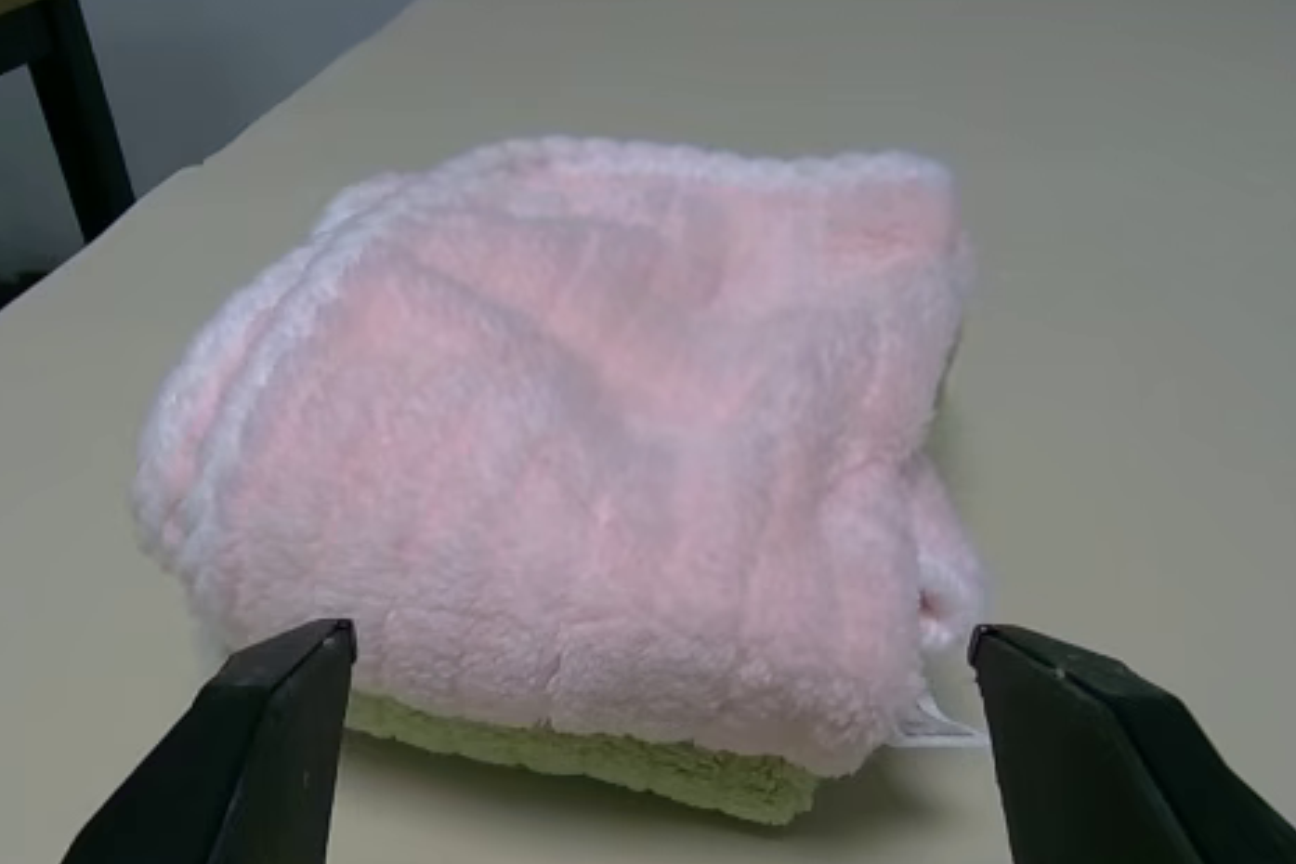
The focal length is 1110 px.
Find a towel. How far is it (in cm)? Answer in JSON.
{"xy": [589, 433], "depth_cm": 17.4}
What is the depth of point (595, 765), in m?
0.201
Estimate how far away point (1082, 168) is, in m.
0.461
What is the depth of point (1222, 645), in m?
0.236
